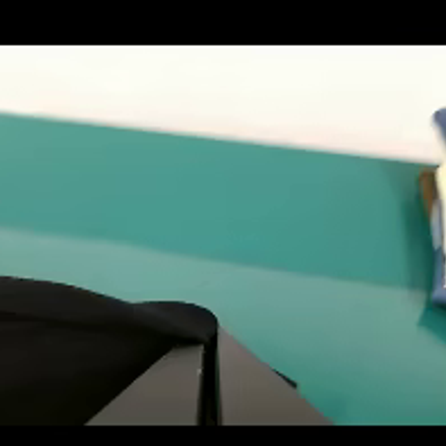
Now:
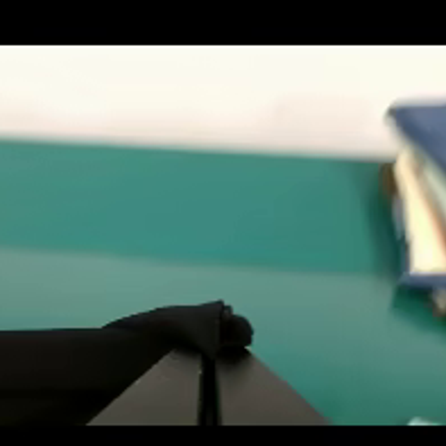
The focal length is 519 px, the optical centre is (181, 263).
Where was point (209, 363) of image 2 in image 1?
on the gripper
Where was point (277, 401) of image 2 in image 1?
on the gripper
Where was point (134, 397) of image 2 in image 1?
on the gripper
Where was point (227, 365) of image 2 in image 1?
on the gripper
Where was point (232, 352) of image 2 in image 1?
on the gripper
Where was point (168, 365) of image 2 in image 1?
on the gripper
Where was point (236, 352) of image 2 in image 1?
on the gripper
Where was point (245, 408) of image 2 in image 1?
on the gripper
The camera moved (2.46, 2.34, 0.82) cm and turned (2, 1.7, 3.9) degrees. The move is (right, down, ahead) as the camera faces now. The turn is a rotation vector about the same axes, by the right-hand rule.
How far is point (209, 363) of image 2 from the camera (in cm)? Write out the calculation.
Same point in image 1: it moves with the camera, so can't triangulate
Depth: about 14.3 cm
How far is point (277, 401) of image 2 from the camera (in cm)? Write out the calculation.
Same point in image 1: it moves with the camera, so can't triangulate
Depth: about 11.1 cm
